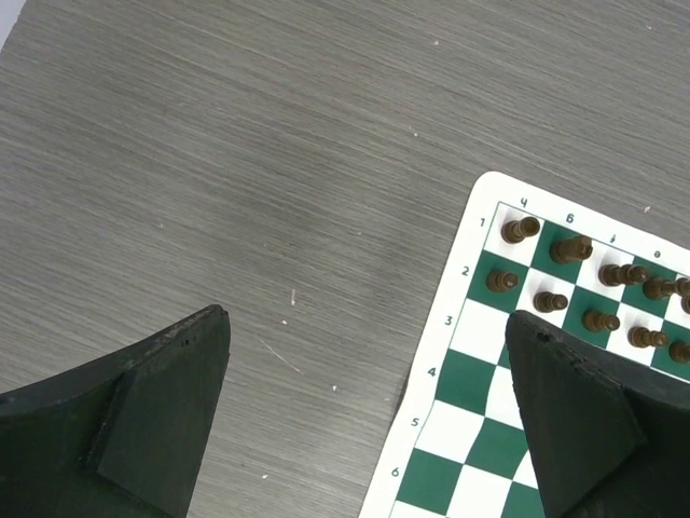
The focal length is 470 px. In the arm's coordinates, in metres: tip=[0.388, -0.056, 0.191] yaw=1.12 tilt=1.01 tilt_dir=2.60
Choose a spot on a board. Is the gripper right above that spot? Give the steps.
Board: at (455, 464)
Going straight down, the gripper lands at: (335, 321)
Gap right in the picture ≈ 0.082 m
Gap up in the picture ≈ -0.099 m
Picture right, in the arm's axes = (cos(yaw), sin(yaw)) = (cos(1.12), sin(1.12)) = (0.436, 0.900)
Picture up, in the arm's axes = (-sin(yaw), cos(yaw)) = (-0.900, 0.436)
Move = gap right * picture right + gap up * picture up = 0.082 * (0.436, 0.900) + (-0.099) * (-0.900, 0.436) = (0.125, 0.031) m
New position = tip + move = (0.388, -0.056) + (0.125, 0.031) = (0.513, -0.025) m
Distance to move = sqrt(0.125^2 + 0.031^2) = 0.129 m
Lined up (within 0.02 m)? 0.129 >= 0.02, so no
